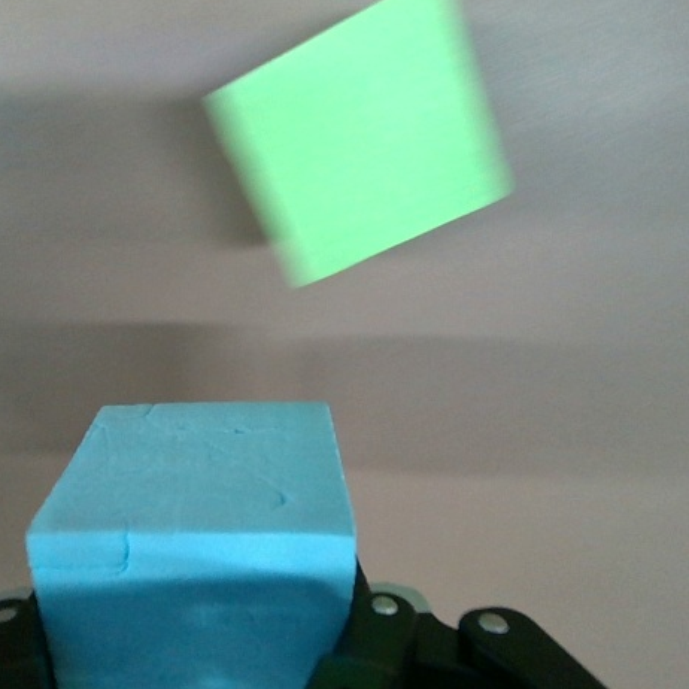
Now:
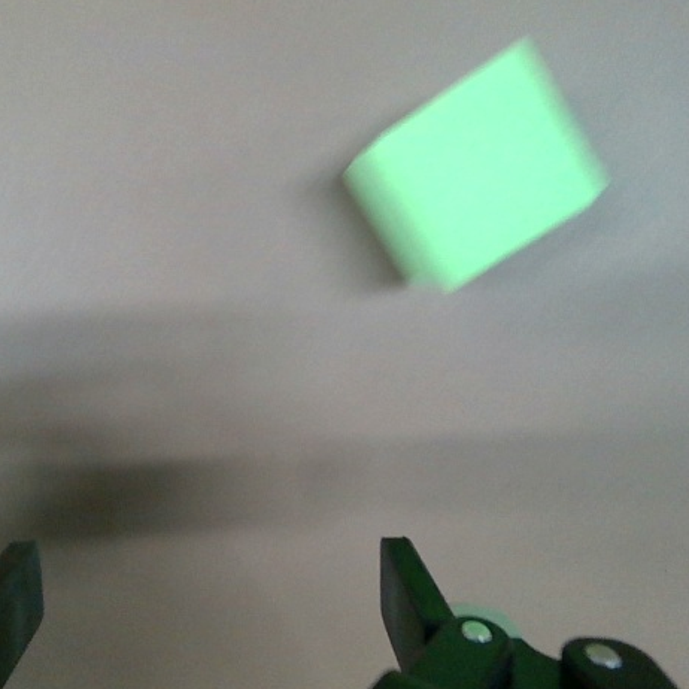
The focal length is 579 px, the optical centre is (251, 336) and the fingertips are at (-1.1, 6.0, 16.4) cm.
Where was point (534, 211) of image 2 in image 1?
[412, 206]
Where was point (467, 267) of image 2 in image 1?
[327, 265]
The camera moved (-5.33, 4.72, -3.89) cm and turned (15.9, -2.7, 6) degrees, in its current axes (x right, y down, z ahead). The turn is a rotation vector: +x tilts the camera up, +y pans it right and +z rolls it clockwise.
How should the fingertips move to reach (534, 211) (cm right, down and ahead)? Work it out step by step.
Same point in image 1: (412, 206)
Lens distortion: small
With the camera's turn undone = (412, 206) rotated by (-15.9, 2.7, -6) degrees = (431, 351)
Disparity in y = 351 - 211 = 140 px
Pixels from centre = 351 - 336 = 15 px
Depth = (focal length * move down - pixels from centre * move ahead) / disparity = (579 * 4.72 - 15 * (-3.89)) / 140 = (2732.88 - (-58.35)) / 140 = 2791.23 / 140 = 19.9 cm
Right of the camera = (x - centre x) * depth / focal length = (534 - 251) * 19.9 / 579 = 9.7 cm
Down from the camera = (y - centre y) * depth / focal length = (211 - 336) * 19.9 / 579 = -4.3 cm
Offset = (right, down, depth) - fingertips = (9.7, -4.3, 19.9) - (-1.1, 6.0, 16.4) = (10.8, -10.3, 3.5) cm
Would closing now pinch that exact spot? no
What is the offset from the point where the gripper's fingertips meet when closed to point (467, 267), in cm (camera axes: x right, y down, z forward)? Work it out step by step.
Same point in image 1: (327, 265)
Lens distortion: small
With the camera's turn undone = (327, 265) rotated by (-15.9, 2.7, -6) degrees = (356, 417)
Disparity in y = 417 - 267 = 150 px
Pixels from centre = 417 - 336 = 81 px
Depth = (focal length * move down - pixels from centre * move ahead) / disparity = (579 * 4.72 - 81 * (-3.89)) / 150 = (2732.88 - (-315.09)) / 150 = 3047.97 / 150 = 20.3 cm
Right of the camera = (x - centre x) * depth / focal length = (467 - 251) * 20.3 / 579 = 7.6 cm
Down from the camera = (y - centre y) * depth / focal length = (267 - 336) * 20.3 / 579 = -2.4 cm
Offset = (right, down, depth) - fingertips = (7.6, -2.4, 20.3) - (-1.1, 6.0, 16.4) = (8.7, -8.4, 3.9) cm
Would closing now pinch that exact spot? no
